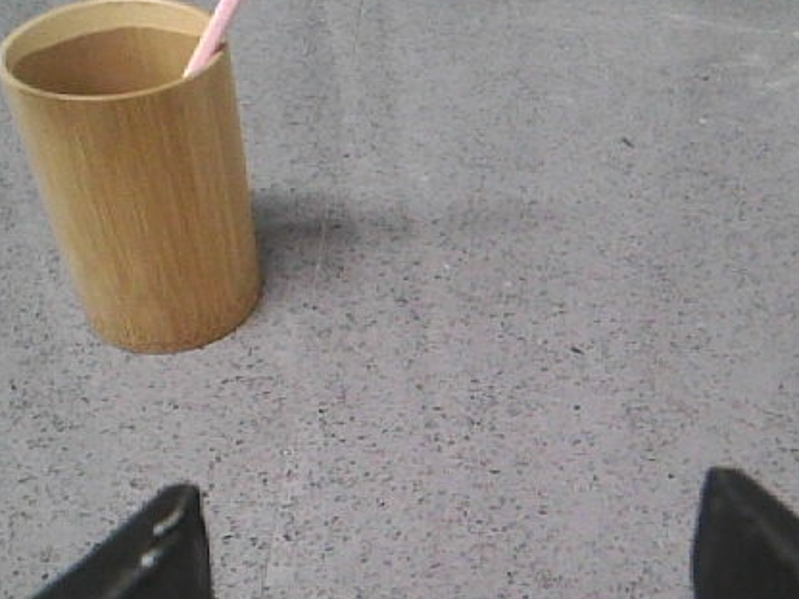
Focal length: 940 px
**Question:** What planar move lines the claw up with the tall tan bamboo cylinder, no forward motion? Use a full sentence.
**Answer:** Centering the claw on the tall tan bamboo cylinder means moving it 0.117m left and 0.001m up.

